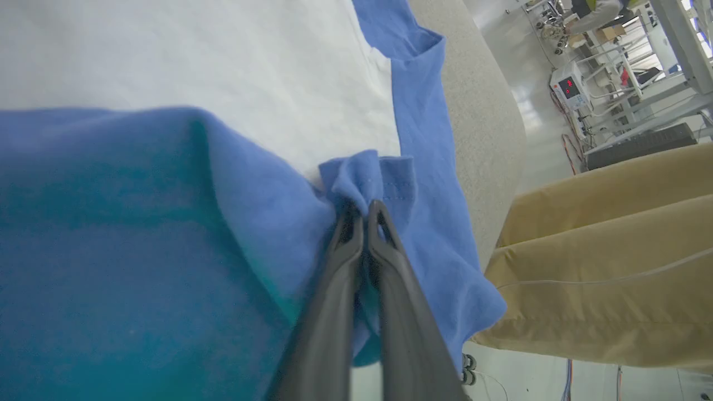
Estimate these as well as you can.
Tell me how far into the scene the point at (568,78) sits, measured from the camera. Maybe 267.5 centimeters.
